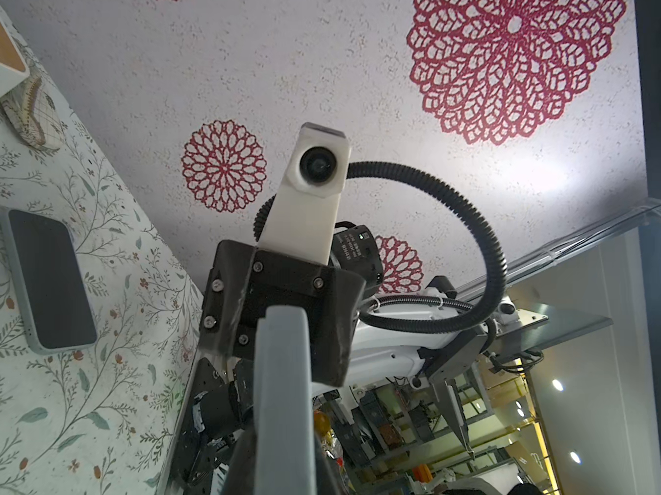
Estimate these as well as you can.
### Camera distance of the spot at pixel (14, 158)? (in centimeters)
Its depth is about 34.0 centimeters.

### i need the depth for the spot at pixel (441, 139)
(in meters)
The camera is 0.722 meters from the spot at pixel (441, 139).

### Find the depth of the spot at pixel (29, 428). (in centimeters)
It's roughly 23.1 centimeters from the lens.

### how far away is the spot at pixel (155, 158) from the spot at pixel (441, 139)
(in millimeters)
Close to 576 millimeters.

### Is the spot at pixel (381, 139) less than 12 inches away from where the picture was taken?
No

